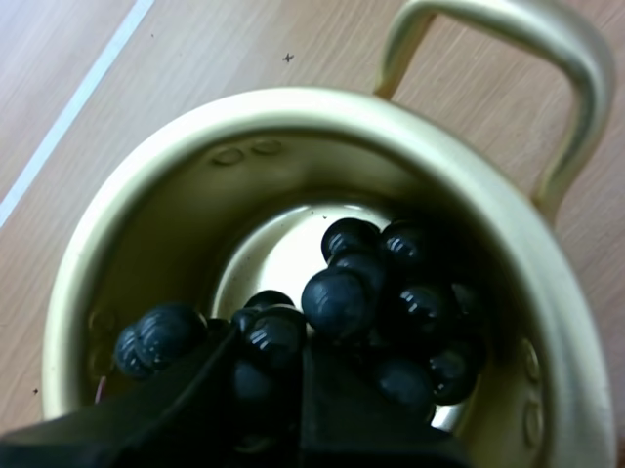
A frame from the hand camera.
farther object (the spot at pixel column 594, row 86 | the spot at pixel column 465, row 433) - the spot at pixel column 465, row 433
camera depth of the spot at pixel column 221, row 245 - 17.7 centimeters
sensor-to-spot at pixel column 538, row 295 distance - 8.0 centimeters
